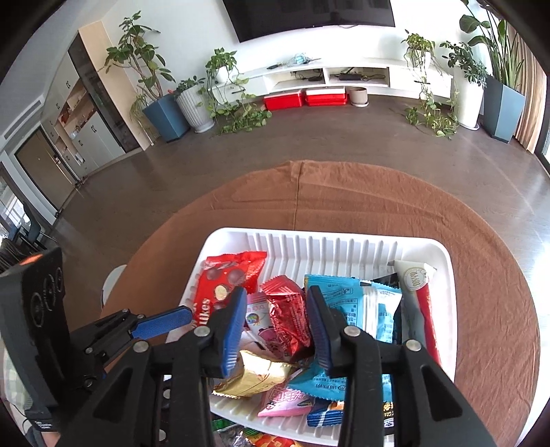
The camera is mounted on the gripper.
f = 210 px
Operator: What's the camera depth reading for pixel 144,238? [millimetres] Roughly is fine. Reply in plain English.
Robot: The camera is separated from pixel 144,238 by 1202 millimetres.
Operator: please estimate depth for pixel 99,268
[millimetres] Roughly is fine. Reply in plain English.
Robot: Measured from the camera, pixel 99,268 is 1234 millimetres away.
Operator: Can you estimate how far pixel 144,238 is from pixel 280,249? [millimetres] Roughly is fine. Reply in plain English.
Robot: The distance separating pixel 280,249 and pixel 144,238 is roughly 1304 millimetres.
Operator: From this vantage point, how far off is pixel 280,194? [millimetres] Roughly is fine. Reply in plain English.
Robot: The camera sees pixel 280,194 at a depth of 302 millimetres.
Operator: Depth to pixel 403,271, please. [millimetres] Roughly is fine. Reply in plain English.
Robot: Pixel 403,271 is at a depth of 158 millimetres.
